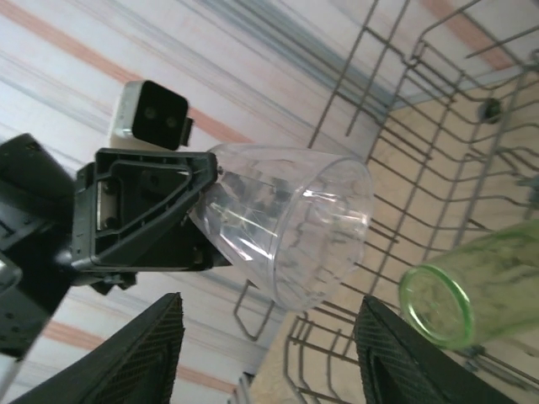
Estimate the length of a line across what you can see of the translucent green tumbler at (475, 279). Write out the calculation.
Actual size ≈ 6.8 cm
Endpoints: (463, 245), (495, 337)
Size in the image = √((495 - 463)² + (337 - 245)²) = 97 px
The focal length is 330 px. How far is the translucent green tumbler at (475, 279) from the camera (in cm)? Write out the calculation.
Depth = focal length × actual size / size in the image = 330 × 6.8 / 97 = 23.1 cm
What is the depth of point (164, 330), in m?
0.084
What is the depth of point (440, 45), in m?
0.555
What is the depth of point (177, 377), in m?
0.752
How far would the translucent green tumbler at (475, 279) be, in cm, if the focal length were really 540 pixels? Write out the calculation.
Depth = focal length × actual size / size in the image = 540 × 6.8 / 97 = 37.9 cm
